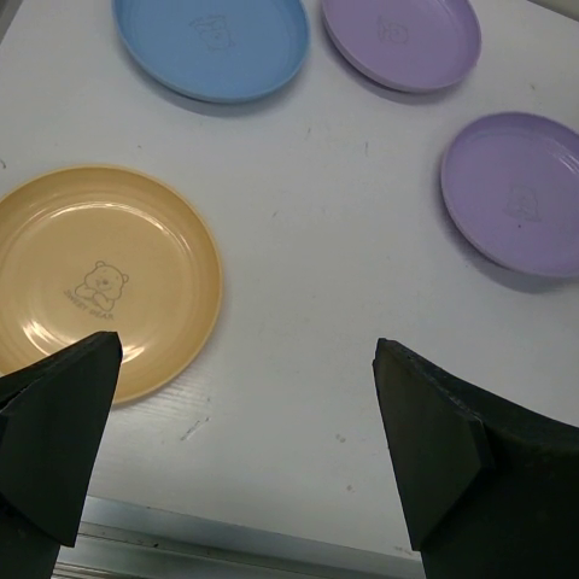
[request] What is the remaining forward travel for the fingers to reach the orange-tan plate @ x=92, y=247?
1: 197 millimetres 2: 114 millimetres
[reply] 1
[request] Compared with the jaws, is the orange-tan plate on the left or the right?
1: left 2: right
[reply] 1
